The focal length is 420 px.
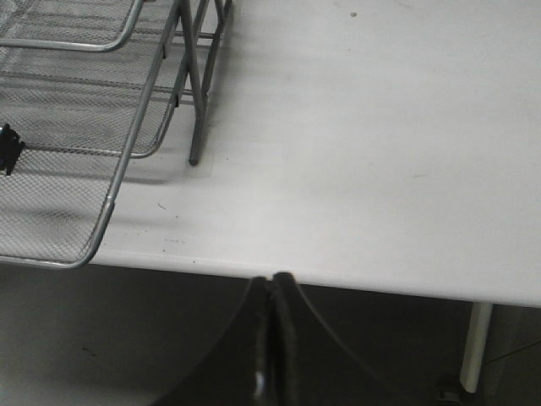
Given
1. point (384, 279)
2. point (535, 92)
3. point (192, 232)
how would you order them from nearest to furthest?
point (384, 279), point (192, 232), point (535, 92)

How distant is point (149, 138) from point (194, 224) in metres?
0.102

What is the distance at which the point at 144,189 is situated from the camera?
43.9cm

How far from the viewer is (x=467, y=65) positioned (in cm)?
53.0

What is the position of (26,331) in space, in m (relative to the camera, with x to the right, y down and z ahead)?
(-0.554, 0.317, 0.965)

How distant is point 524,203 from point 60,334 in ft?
3.134

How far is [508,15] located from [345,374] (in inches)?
26.13

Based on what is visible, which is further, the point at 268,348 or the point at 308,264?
the point at 308,264

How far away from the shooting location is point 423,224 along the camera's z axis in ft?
1.363

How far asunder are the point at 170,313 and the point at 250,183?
59.0 centimetres

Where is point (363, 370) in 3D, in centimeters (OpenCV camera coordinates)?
(1.6, 2.9, 6.9)

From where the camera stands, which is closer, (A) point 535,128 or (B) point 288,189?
(B) point 288,189

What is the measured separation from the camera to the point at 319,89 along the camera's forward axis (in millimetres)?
512

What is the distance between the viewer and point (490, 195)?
1.419 ft

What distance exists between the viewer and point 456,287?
38.3cm

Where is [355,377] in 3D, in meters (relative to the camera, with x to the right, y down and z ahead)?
(0.014, 0.029, 0.067)

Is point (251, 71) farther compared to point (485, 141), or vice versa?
point (251, 71)

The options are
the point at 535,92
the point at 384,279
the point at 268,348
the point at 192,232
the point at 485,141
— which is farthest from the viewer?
the point at 535,92

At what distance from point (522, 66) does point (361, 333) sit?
0.603 meters

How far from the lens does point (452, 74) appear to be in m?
0.522

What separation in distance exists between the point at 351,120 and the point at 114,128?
0.884ft

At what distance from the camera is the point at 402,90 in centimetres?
50.9

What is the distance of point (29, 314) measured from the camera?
3.169 feet
